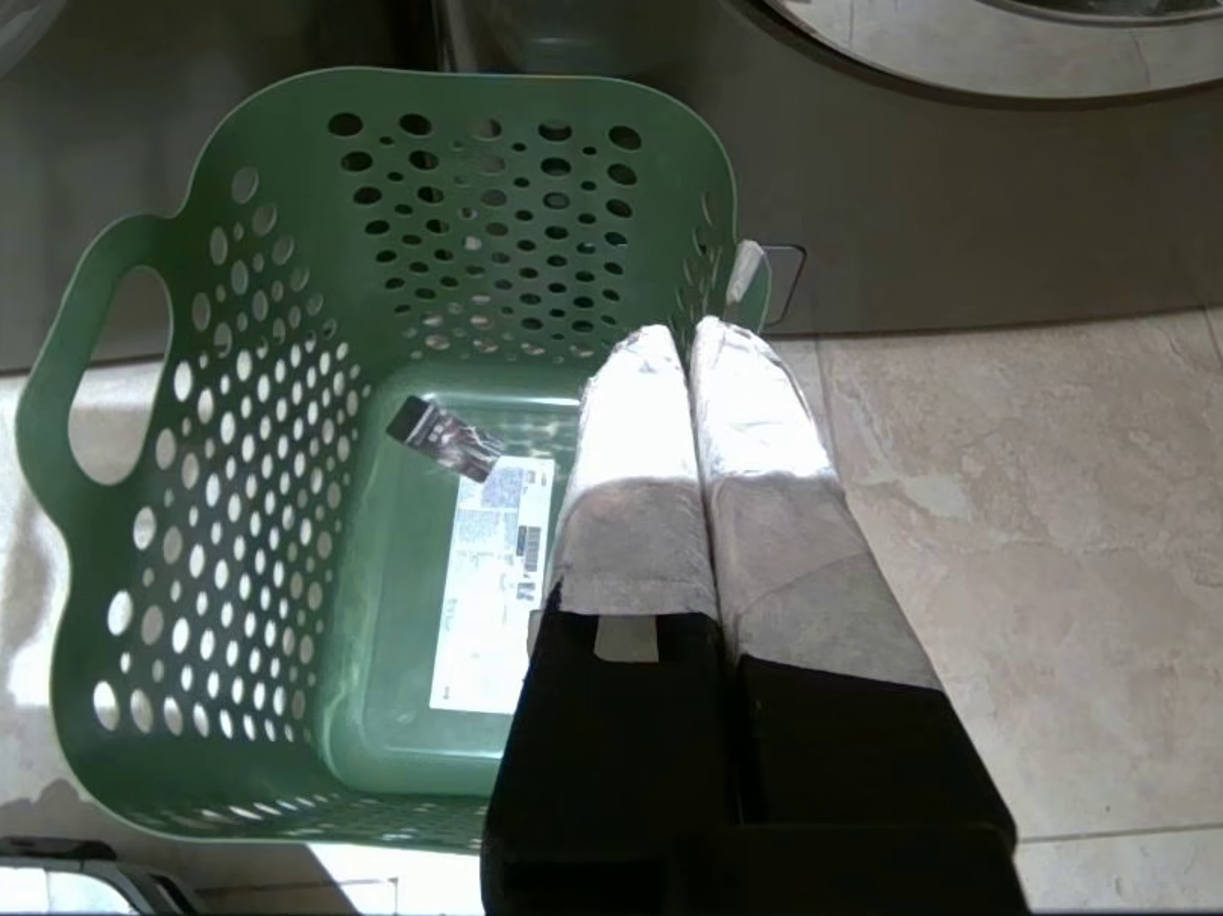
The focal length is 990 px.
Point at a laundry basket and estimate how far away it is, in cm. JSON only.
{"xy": [436, 228], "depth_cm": 64.2}
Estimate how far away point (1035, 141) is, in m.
0.60
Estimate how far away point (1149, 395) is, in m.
0.80
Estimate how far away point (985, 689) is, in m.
0.70
